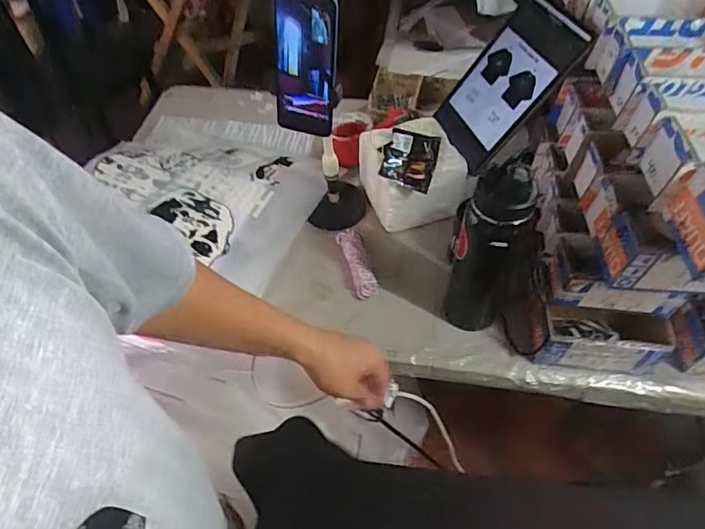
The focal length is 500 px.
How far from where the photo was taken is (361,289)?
0.766m

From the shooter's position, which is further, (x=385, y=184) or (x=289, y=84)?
(x=385, y=184)

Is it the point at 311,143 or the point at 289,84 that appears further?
the point at 311,143

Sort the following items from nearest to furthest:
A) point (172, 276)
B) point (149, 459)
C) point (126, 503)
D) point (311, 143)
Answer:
point (126, 503) → point (149, 459) → point (172, 276) → point (311, 143)

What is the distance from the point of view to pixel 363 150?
2.726ft

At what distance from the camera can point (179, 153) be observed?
904mm

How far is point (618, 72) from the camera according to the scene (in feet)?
2.080

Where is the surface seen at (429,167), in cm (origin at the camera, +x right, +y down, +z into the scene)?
(12.0, -15.1, 78.0)

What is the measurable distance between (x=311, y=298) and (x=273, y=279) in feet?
0.218

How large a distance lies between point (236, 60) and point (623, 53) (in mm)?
2111

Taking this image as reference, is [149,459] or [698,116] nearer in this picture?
[149,459]

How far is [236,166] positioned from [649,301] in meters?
0.671

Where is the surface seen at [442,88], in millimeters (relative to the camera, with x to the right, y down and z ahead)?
(196, -382, 1086)

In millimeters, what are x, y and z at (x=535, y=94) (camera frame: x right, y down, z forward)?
(269, -250, 732)

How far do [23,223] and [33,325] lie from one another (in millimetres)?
47

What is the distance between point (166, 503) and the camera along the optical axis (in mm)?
305

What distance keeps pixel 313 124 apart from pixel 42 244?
1.544ft

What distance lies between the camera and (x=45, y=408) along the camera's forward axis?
209 mm

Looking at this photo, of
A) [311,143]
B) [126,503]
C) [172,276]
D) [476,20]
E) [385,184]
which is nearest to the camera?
[126,503]

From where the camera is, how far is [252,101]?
3.521 ft

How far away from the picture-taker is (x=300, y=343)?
1.731 feet

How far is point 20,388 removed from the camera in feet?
0.657

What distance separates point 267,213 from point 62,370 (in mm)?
619
